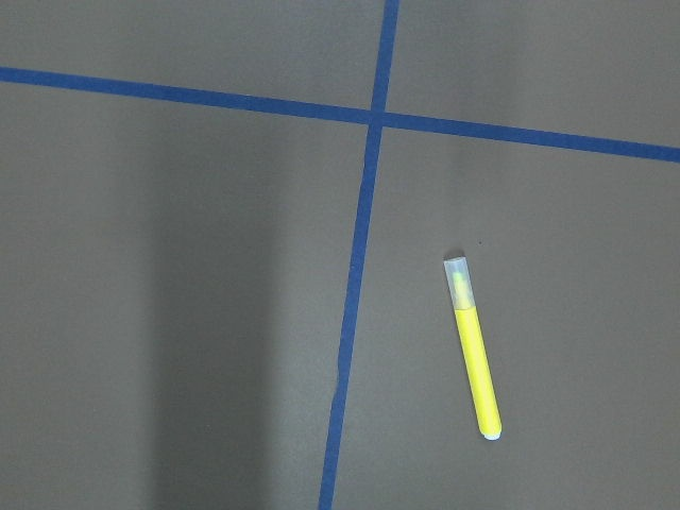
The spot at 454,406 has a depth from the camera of 13.7 in.
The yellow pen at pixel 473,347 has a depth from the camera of 13.4 in.
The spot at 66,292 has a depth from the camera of 13.6 in.
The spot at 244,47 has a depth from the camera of 13.0 in.
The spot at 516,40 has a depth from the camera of 13.0 in.
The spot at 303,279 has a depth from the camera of 13.5 in.
